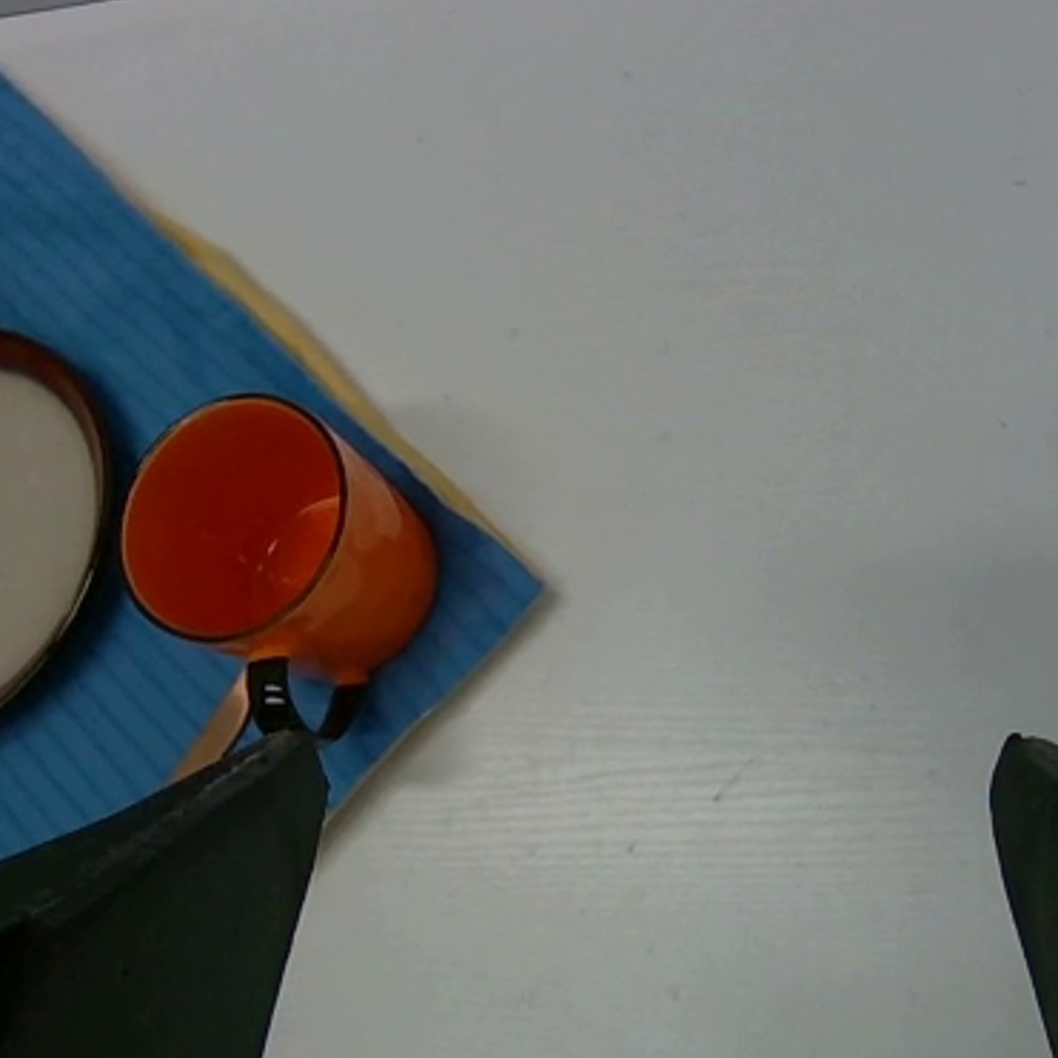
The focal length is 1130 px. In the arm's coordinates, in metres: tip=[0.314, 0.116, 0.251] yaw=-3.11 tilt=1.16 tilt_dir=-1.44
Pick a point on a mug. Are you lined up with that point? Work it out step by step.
Mug: pixel (269, 548)
Going straight down, the gripper lands at: (822, 868)
Error right in the picture ≈ -0.211 m
Error up in the picture ≈ 0.127 m
Picture right, in the arm's axes = (cos(yaw), sin(yaw)) = (cos(-3.11), sin(-3.11)) = (-1.000, -0.032)
Picture up, in the arm's axes = (-sin(yaw), cos(yaw)) = (0.032, -1.000)
Move = error right * picture right + error up * picture up = -0.211 * (-1.000, -0.032) + 0.127 * (0.032, -1.000) = (0.215, -0.120) m
New position = tip + move = (0.314, 0.116) + (0.215, -0.120) = (0.529, -0.004) m
Length of the move = sqrt(0.215^2 + (-0.120)^2) = 0.246 m
Lined up (within 0.02 m)? 0.246 >= 0.02, so no
